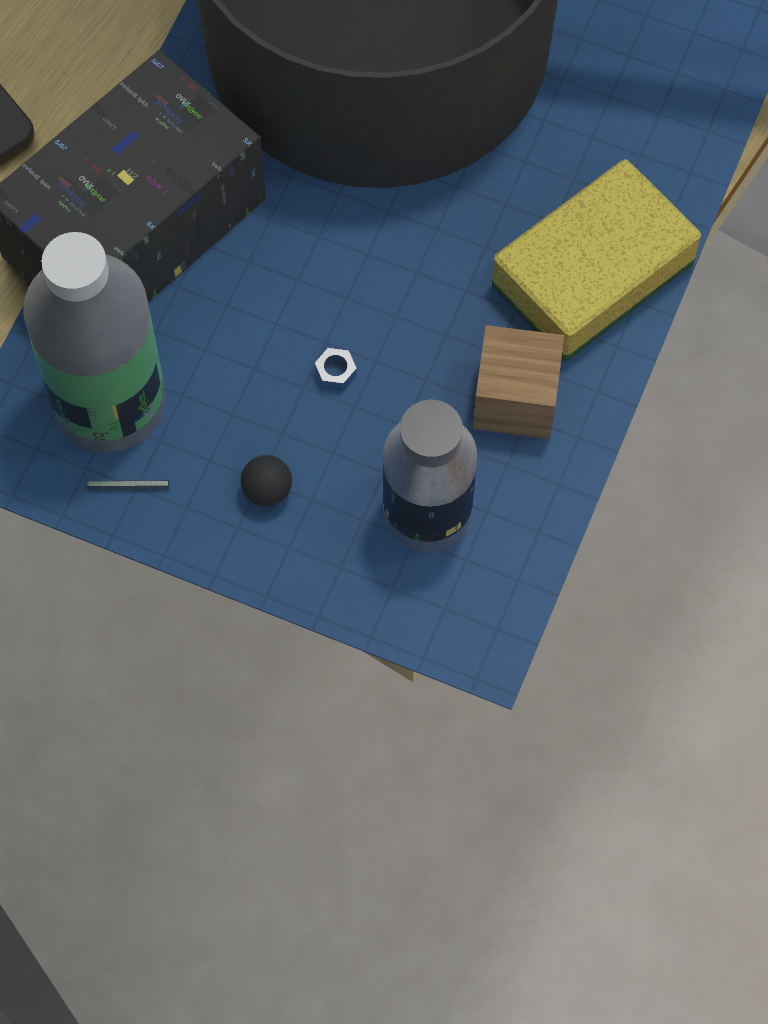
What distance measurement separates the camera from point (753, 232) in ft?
7.239

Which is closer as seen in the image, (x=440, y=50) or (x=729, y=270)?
(x=440, y=50)

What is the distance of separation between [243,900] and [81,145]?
920 mm

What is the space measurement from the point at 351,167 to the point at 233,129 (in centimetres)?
7.6

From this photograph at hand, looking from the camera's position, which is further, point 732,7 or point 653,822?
point 653,822

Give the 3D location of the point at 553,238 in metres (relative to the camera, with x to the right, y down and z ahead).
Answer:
(0.090, -0.145, 1.253)

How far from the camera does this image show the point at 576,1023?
6.418ft

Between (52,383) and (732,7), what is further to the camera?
(732,7)

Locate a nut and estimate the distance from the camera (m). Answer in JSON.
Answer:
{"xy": [335, 380], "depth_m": 1.247}

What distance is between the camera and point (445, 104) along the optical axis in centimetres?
123.2

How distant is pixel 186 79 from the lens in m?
1.251

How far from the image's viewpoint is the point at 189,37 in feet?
4.395

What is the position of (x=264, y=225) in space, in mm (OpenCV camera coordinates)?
(-65, -156, 1294)

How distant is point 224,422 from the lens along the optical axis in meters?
1.249

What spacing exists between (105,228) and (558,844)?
0.950 metres

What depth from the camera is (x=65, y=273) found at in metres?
1.108

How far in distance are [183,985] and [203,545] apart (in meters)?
0.838

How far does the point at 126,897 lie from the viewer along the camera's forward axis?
78.59 inches
